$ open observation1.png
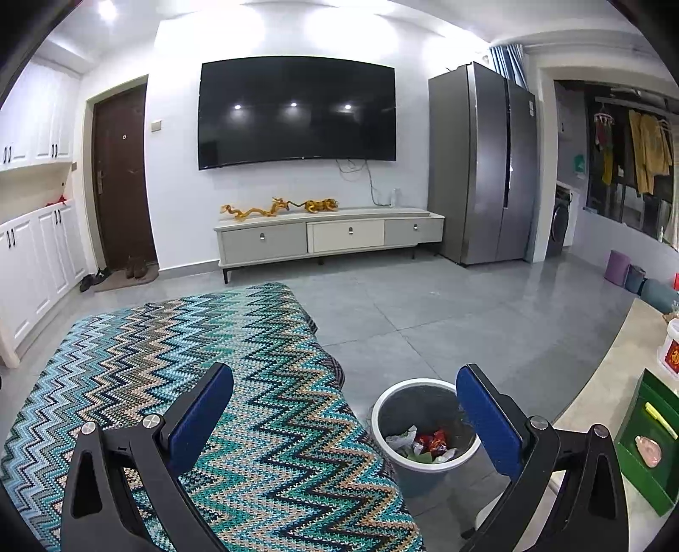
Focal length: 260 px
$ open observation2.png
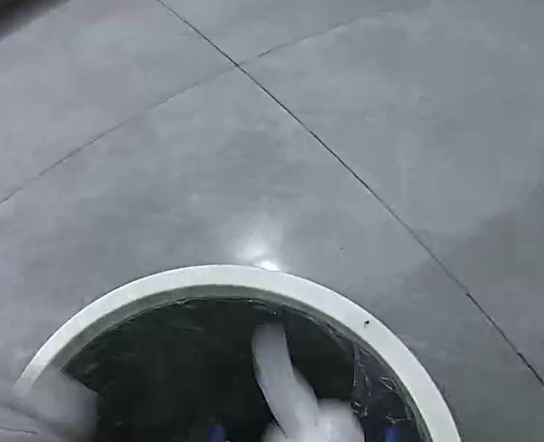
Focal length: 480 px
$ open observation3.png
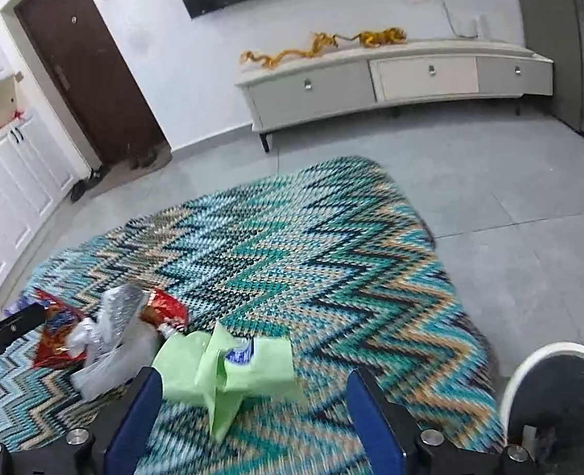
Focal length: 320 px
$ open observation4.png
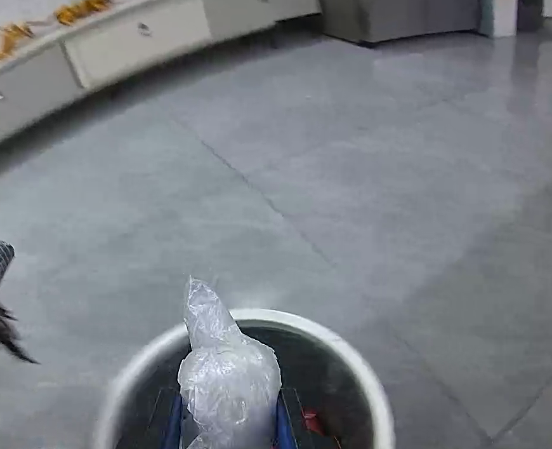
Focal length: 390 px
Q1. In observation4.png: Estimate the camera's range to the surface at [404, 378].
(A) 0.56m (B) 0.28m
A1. A

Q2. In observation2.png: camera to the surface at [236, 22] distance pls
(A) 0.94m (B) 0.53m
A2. A

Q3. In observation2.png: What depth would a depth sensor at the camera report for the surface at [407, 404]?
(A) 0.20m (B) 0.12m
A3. A

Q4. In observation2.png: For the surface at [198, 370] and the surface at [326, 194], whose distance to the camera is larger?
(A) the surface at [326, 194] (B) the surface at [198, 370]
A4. A

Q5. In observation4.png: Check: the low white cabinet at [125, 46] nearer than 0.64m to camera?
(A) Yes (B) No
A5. B

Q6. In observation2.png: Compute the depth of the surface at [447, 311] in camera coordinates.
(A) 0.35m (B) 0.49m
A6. B

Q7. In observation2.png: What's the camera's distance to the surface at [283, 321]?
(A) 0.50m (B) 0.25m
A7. B

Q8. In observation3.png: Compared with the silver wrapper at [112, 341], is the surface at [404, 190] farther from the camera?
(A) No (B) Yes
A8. B

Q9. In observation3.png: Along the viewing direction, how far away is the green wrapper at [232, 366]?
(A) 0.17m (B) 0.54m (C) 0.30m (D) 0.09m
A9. A

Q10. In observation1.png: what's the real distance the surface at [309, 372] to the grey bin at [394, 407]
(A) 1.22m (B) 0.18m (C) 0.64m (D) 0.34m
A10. D

